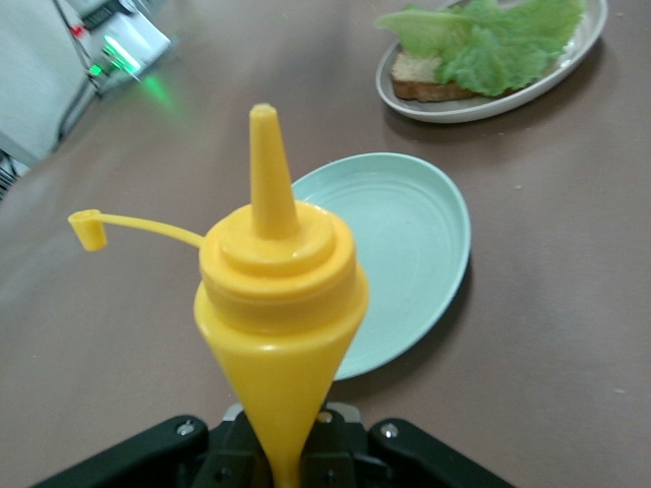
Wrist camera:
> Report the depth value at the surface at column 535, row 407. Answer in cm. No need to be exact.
20 centimetres
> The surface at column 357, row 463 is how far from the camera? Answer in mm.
104 millimetres
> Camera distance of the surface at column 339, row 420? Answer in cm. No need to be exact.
12 centimetres
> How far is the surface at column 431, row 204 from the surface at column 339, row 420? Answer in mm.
209 millimetres
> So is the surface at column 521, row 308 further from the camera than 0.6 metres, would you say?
No
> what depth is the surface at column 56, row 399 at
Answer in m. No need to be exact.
0.38 metres
